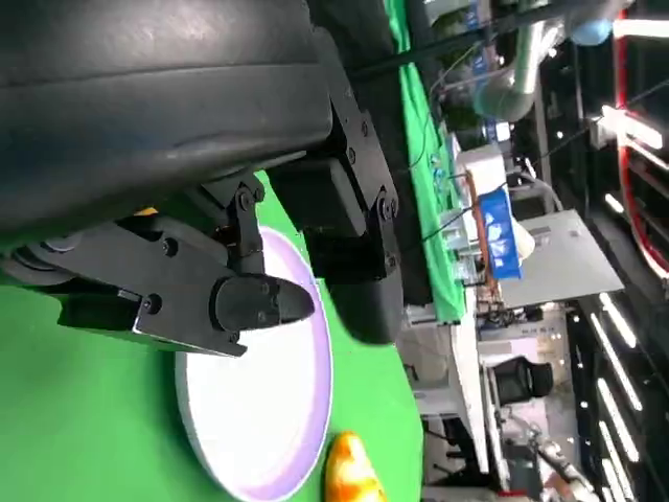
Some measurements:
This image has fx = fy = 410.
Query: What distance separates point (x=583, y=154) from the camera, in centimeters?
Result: 533.4 centimeters
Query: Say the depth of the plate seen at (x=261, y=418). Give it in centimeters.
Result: 31.2 centimeters
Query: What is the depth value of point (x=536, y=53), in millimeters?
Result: 1319 millimeters
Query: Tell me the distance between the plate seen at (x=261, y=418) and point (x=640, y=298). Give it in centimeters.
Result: 600.9 centimeters
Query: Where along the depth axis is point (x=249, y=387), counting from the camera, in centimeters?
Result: 30.5 centimeters
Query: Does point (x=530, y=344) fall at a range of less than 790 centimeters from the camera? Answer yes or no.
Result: yes
